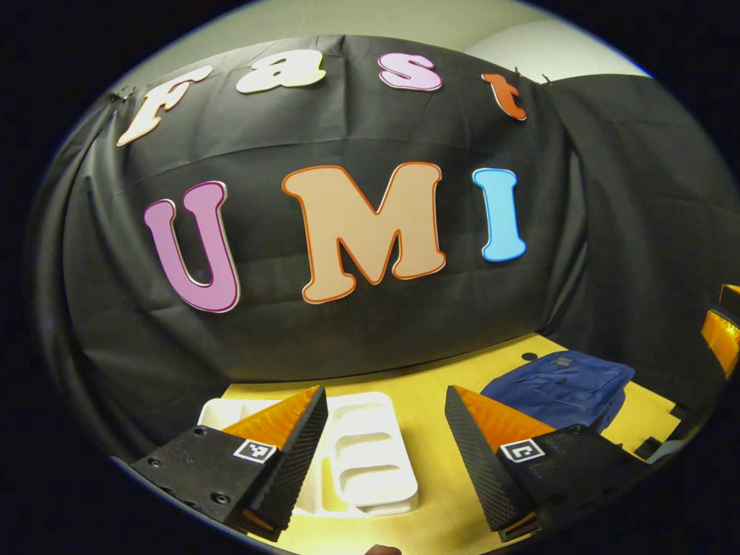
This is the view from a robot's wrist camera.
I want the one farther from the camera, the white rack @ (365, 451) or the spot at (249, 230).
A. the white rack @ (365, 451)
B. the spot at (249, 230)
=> B.
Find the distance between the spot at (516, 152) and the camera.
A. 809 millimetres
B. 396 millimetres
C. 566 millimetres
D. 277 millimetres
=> C.
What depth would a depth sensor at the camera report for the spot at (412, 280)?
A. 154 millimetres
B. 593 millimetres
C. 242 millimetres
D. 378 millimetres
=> B.
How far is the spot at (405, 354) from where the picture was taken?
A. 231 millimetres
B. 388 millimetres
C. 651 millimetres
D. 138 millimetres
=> C.
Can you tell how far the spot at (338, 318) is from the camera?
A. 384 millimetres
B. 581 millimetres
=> B.
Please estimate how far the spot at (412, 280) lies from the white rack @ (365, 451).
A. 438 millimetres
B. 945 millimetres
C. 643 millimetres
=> A.
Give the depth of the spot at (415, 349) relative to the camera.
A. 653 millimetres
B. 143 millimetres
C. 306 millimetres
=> A.
